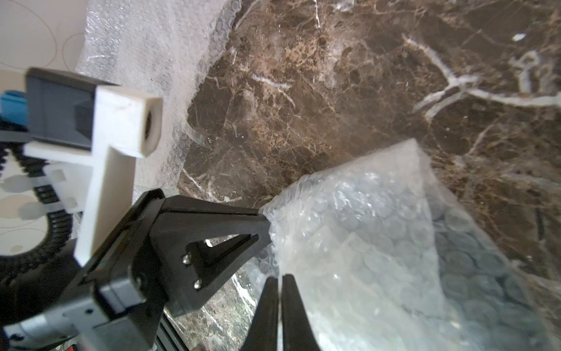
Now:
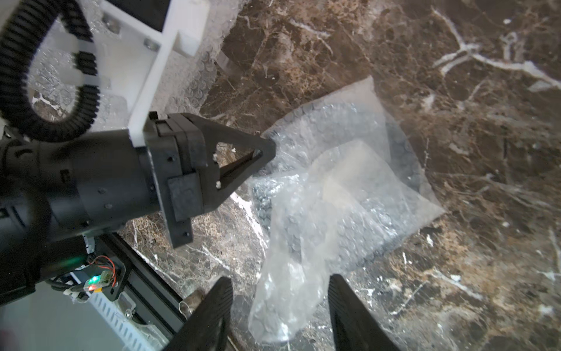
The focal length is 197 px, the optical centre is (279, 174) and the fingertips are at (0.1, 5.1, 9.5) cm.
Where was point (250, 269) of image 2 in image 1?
[240, 334]
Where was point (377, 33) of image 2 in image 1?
[340, 77]
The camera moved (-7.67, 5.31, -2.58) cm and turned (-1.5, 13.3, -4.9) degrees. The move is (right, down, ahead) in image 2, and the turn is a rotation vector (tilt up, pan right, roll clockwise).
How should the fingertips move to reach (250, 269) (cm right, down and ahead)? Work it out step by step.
Same point in image 1: (240, 334)
Lens distortion: small
Without the rotation = (240, 334) rotated by (1.5, -13.3, 4.9) degrees = (176, 333)
Parallax in x = 176 - 250 = -74 px
Pixels from centre = 176 - 279 = -103 px
Depth = (focal length * move right - pixels from centre * move ahead) / parallax = (197 * (-7.67) - (-103) * (-2.58)) / (-74) = (-1510.99 - 265.74) / (-74) = -1776.73 / (-74) = 24.0 cm
Right of the camera: about -3.5 cm
Down from the camera: about 10.9 cm
From the fingertips = (right, down, depth) - fingertips = (-3.5, 10.9, 24.0) - (0.1, 5.1, 9.5) = (-3.6, 5.8, 14.5) cm
Is that point where the fingertips would close? no
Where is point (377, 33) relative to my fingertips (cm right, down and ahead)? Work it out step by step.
Same point in image 1: (340, 77)
Lens distortion: small
Without the rotation = (340, 77) rotated by (1.5, -13.3, 4.9) degrees = (301, 79)
Parallax in x = 301 - 377 = -76 px
Pixels from centre = 301 - 279 = 22 px
Depth = (focal length * move right - pixels from centre * move ahead) / parallax = (197 * (-7.67) - 22 * (-2.58)) / (-76) = (-1510.99 - (-56.76)) / (-76) = -1454.23 / (-76) = 19.1 cm
Right of the camera: about 9.5 cm
Down from the camera: about -12.8 cm
From the fingertips = (right, down, depth) - fingertips = (9.5, -12.8, 19.1) - (0.1, 5.1, 9.5) = (9.4, -17.9, 9.6) cm
Is that point where the fingertips would close? no
